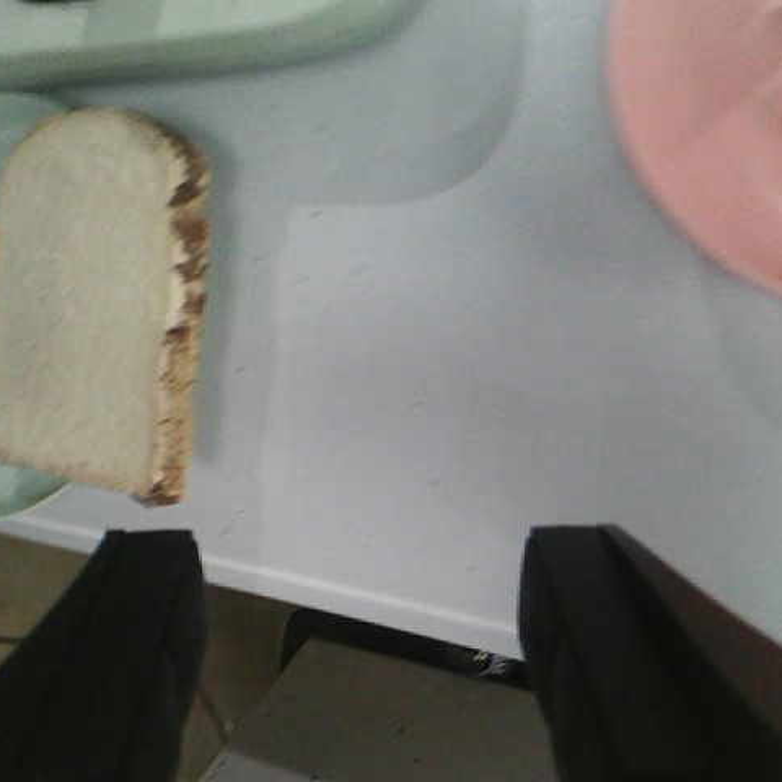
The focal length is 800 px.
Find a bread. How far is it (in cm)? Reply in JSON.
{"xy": [82, 370], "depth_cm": 29.5}
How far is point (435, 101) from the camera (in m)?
0.283
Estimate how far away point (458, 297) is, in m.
0.272
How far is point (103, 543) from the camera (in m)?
0.107
